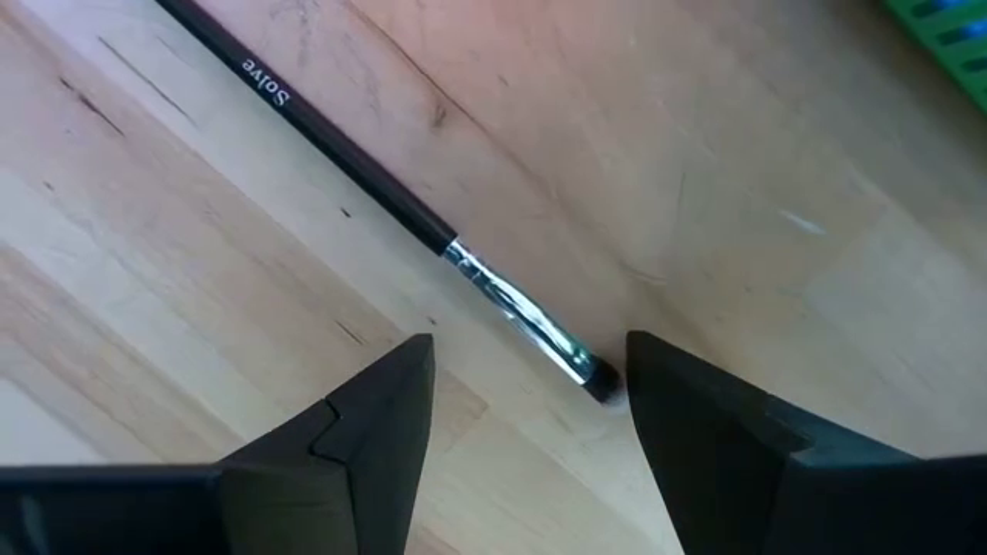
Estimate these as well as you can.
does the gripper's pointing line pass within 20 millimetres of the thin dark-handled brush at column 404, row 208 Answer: No.
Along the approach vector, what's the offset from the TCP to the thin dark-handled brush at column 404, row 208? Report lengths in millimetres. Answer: 6
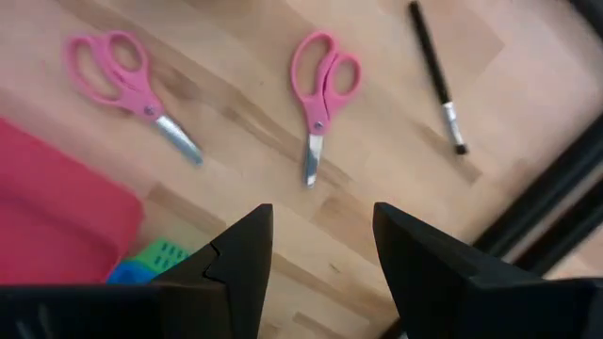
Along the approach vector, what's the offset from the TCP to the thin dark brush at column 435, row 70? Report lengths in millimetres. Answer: 163
